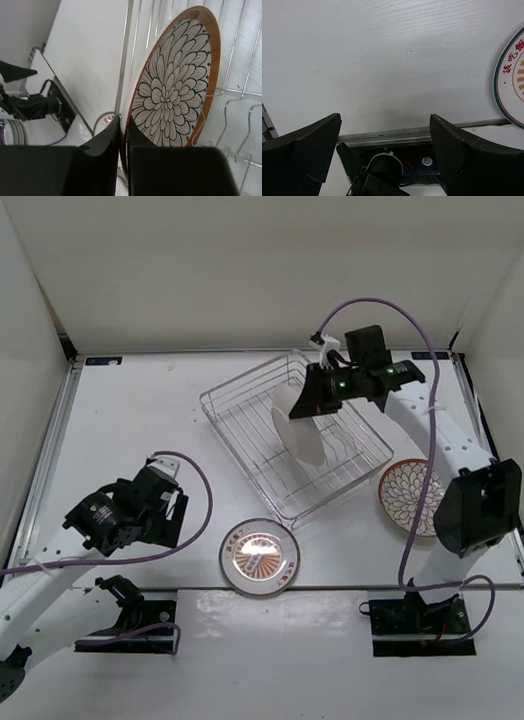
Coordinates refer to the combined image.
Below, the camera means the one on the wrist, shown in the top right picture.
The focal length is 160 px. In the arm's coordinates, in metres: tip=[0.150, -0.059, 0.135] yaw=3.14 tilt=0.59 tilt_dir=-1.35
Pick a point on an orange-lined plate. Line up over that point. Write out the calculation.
Orange-lined plate: at (512, 81)
Where the gripper would land: (398, 86)
Offset right in the picture ≈ 0.165 m
Offset up in the picture ≈ 0.016 m
Picture right, in the arm's axes = (cos(yaw), sin(yaw)) = (cos(3.14), sin(3.14)) = (-1.000, 0.002)
Picture up, in the arm's axes = (-sin(yaw), cos(yaw)) = (-0.002, -1.000)
Move = offset right · picture right + offset up · picture up = 0.165 · (-1.000, 0.002) + 0.016 · (-0.002, -1.000) = (-0.165, -0.016) m
Goal = tip + move = (0.150, -0.059) + (-0.165, -0.016) = (-0.015, -0.075) m
Length of the move = √((-0.165)² + (-0.016)²) = 0.166 m
Lined up before moving (within 0.02 m)? 0.166 ≥ 0.02, so no
